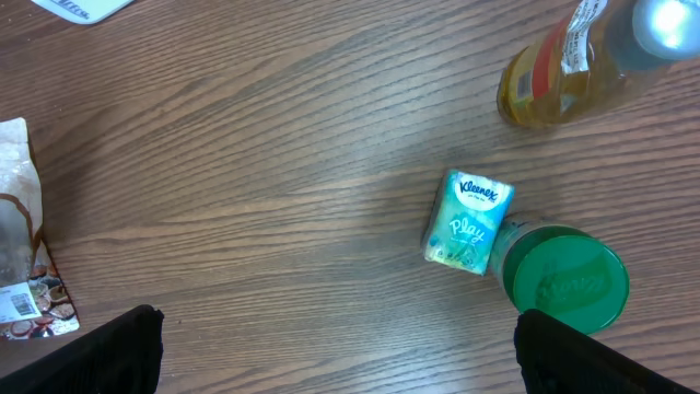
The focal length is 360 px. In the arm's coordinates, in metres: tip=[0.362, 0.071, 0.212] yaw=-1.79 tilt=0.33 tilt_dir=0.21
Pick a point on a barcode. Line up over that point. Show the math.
Barcode: pixel (23, 302)
Going straight down, the gripper lands at: (383, 204)
Offset right in the image ≈ -0.358 m
Offset up in the image ≈ -0.108 m
Image right, in the arm's axes = (cos(yaw), sin(yaw)) = (cos(-1.79), sin(-1.79)) = (-0.217, -0.976)
Image up, in the arm's axes = (-sin(yaw), cos(yaw)) = (0.976, -0.217)
Move = offset right · image right + offset up · image up = -0.358 · (-0.217, -0.976) + (-0.108) · (0.976, -0.217) = (-0.028, 0.373) m
Target = tip + move = (0.362, 0.071) + (-0.028, 0.373) = (0.334, 0.444) m
Distance to move = √((-0.028)² + 0.373²) = 0.374 m
Lined up to begin with (within 0.02 m)? 0.374 ≥ 0.02, so no
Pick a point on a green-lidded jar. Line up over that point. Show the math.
Green-lidded jar: pixel (560, 273)
Going straight down, the gripper lands at: (383, 204)
Offset right in the image ≈ 0.112 m
Offset up in the image ≈ -0.026 m
Image right, in the arm's axes = (cos(yaw), sin(yaw)) = (cos(-1.79), sin(-1.79)) = (-0.217, -0.976)
Image up, in the arm's axes = (-sin(yaw), cos(yaw)) = (0.976, -0.217)
Move = offset right · image right + offset up · image up = 0.112 · (-0.217, -0.976) + (-0.026) · (0.976, -0.217) = (-0.050, -0.104) m
Target = tip + move = (0.362, 0.071) + (-0.050, -0.104) = (0.312, -0.033) m
Distance to move = √((-0.050)² + (-0.104)²) = 0.115 m
Lined up to begin with (within 0.02 m)? 0.115 ≥ 0.02, so no
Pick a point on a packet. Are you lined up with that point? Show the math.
Packet: pixel (473, 200)
Going straight down, the gripper lands at: (383, 204)
Offset right in the image ≈ 0.069 m
Offset up in the image ≈ 0.009 m
Image right, in the arm's axes = (cos(yaw), sin(yaw)) = (cos(-1.79), sin(-1.79)) = (-0.217, -0.976)
Image up, in the arm's axes = (-sin(yaw), cos(yaw)) = (0.976, -0.217)
Move = offset right · image right + offset up · image up = 0.069 · (-0.217, -0.976) + 0.009 · (0.976, -0.217) = (-0.006, -0.069) m
Target = tip + move = (0.362, 0.071) + (-0.006, -0.069) = (0.356, 0.002) m
Distance to move = √((-0.006)² + (-0.069)²) = 0.069 m
Lined up (within 0.02 m)? 0.069 ≥ 0.02, so no
